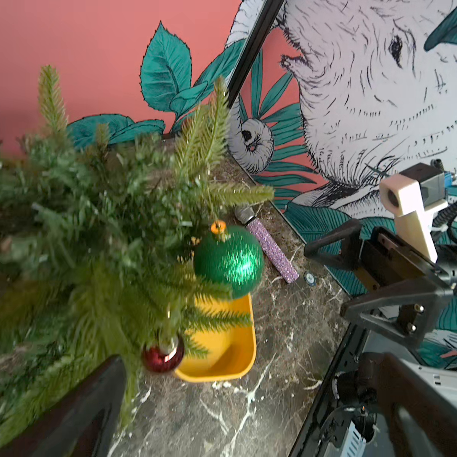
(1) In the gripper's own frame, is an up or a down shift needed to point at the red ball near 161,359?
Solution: down
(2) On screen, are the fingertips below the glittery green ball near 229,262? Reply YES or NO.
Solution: YES
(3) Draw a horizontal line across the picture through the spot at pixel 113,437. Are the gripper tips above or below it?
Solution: above
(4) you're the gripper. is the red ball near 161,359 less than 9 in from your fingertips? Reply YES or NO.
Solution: YES
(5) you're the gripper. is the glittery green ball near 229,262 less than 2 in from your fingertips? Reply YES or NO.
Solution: NO
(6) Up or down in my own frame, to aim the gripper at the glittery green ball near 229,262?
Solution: down
